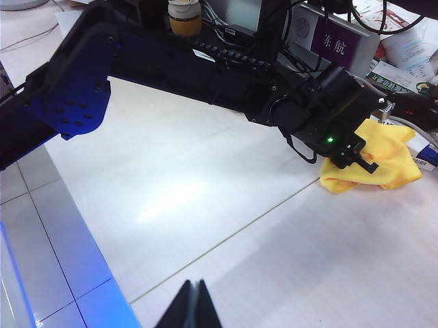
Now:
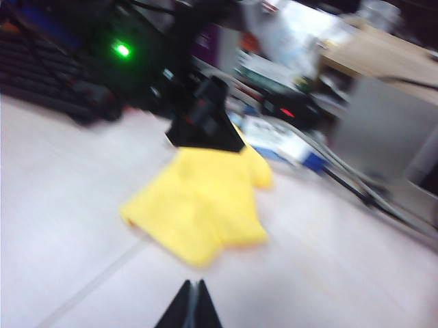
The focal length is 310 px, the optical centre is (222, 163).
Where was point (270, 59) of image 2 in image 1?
[396, 65]
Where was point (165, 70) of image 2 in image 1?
moved
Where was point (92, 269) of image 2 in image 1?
[259, 210]
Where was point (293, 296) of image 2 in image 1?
[410, 254]
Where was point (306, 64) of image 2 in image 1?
[429, 71]
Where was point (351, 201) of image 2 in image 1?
out of view
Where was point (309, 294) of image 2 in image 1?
[423, 255]
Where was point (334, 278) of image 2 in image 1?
out of view
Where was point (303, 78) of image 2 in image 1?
[427, 84]
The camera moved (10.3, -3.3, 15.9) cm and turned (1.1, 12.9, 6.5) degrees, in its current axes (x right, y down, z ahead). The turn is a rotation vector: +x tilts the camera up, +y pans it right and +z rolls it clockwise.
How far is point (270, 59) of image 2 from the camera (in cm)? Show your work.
Same point in image 1: (396, 65)
Lens distortion: small
Without the rotation = (396, 65) rotated by (-1.1, -12.9, -6.5) degrees = (302, 66)
Disparity in x = 302 - 270 = 32 px
Pixels from centre = 302 - 222 = 80 px
Depth = (focal length · move right - pixels from centre · move ahead) / disparity = (310 · 10.3 - 80 · 15.9) / 32 = (3193 - 1272) / 32 = 1921 / 32 = 60.0 cm
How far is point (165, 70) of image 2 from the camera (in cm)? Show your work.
Same point in image 1: it moved, so can't triangulate
Depth ≈ 22.5 cm
